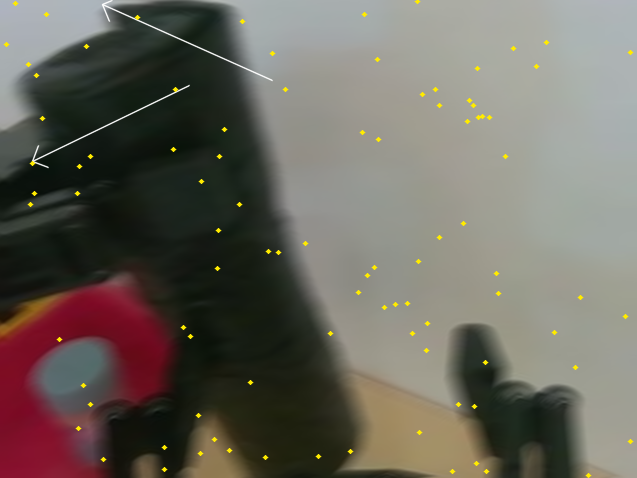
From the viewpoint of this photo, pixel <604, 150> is 214 millimeters away.
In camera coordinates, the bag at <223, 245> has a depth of 146 millimeters.
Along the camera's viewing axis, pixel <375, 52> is 247 millimeters out.
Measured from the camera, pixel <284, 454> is 203 millimeters away.
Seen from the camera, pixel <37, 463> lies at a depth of 424 millimeters.
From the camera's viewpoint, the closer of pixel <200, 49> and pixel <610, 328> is pixel <200, 49>.
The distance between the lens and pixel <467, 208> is 261 millimeters.
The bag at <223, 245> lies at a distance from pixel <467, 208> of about 146 millimeters.
